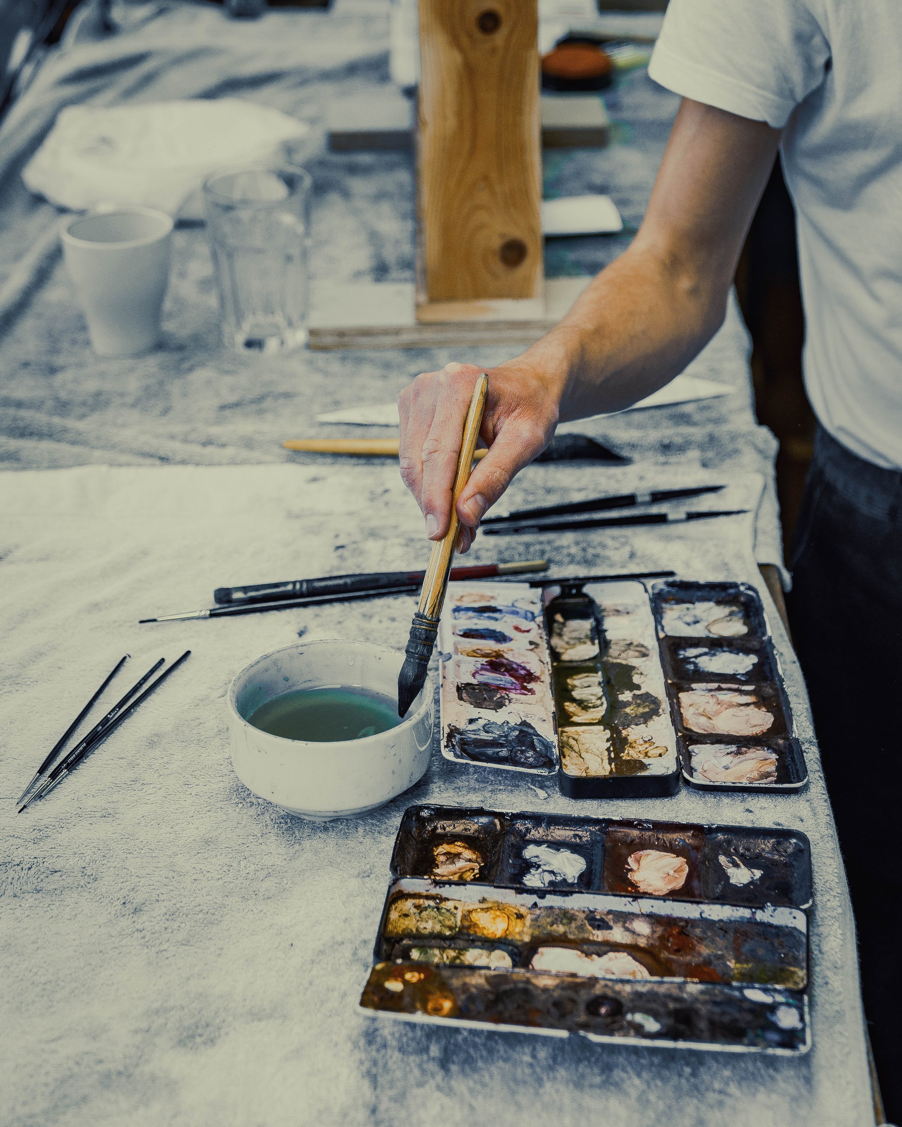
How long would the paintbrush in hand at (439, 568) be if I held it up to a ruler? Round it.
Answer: My estimate is 18 cm.
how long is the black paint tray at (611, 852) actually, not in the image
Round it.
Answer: Somewhere around 21 cm.
